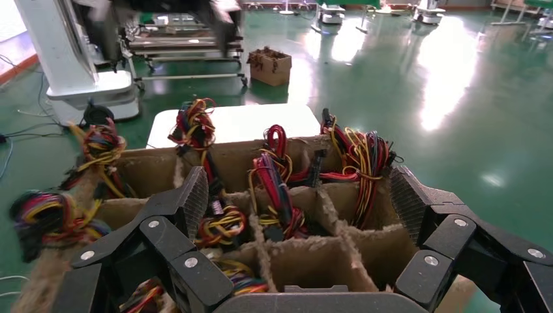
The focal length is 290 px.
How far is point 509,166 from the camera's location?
7.276 ft

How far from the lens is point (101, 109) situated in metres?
2.153

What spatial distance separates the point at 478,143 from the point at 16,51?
4.873 metres

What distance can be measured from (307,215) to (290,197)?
0.139ft

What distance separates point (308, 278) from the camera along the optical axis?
1.098 feet

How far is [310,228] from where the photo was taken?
1.245ft

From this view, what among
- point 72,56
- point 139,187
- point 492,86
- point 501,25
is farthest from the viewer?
point 501,25

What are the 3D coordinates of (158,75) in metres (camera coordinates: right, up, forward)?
(-1.355, 0.942, 3.192)

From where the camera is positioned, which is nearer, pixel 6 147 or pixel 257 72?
pixel 6 147

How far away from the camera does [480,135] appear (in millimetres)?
2581

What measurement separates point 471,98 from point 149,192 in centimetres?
381.6

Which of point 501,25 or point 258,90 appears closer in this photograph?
point 258,90

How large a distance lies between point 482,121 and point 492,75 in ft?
5.550

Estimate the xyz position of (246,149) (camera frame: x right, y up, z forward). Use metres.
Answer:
(-0.048, 0.016, 0.427)

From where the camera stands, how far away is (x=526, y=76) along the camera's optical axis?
13.111ft

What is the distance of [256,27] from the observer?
5.501 m

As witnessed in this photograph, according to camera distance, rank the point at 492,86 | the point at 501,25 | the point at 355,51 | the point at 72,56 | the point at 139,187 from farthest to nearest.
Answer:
the point at 501,25, the point at 355,51, the point at 492,86, the point at 72,56, the point at 139,187

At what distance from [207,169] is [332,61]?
13.049ft

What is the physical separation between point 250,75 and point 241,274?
318.0 centimetres

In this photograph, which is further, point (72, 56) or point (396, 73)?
point (396, 73)

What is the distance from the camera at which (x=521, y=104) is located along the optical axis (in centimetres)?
320.8

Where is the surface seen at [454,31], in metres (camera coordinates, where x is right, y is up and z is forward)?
(3.764, 2.752, 6.064)

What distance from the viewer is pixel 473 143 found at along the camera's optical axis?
8.083 ft
